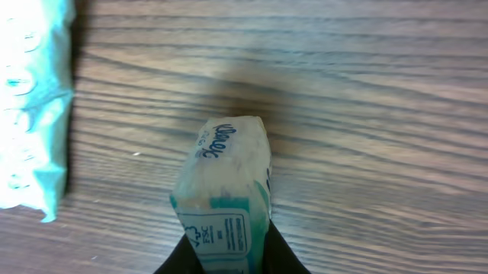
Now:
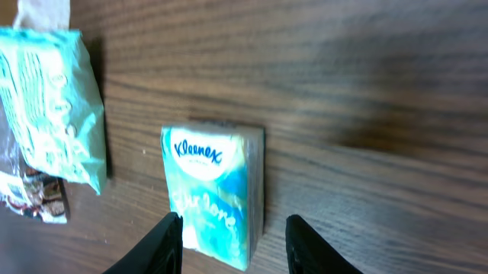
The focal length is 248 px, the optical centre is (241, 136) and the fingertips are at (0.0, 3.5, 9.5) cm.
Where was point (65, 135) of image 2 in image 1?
[14, 126]
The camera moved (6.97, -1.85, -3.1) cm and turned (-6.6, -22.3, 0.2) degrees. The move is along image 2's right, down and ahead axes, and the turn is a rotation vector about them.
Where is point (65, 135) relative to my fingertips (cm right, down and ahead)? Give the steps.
Match in image 1: (14, 126)
Lens distortion: small
With the camera's turn undone = (14, 126) rotated by (6.6, 22.3, -0.2) degrees = (149, 103)
Disparity in x = 149 − 65 = 84 px
Pixels from centre = 149 − 241 = -92 px
Depth = (focal length × move right − pixels from centre × move ahead) / disparity = (248 × 6.97 − (-92) × (-3.1)) / 84 = (1728.56 − 285.2) / 84 = 1443.36 / 84 = 17.2 cm
Right of the camera ≈ -12.4 cm
Down from the camera ≈ -0.1 cm
From the fingertips = (right, down, depth) − fingertips = (-12.4, -0.1, 17.2) − (0.0, 3.5, 9.5) = (-12.4, -3.6, 7.7) cm
Between the fingers? no
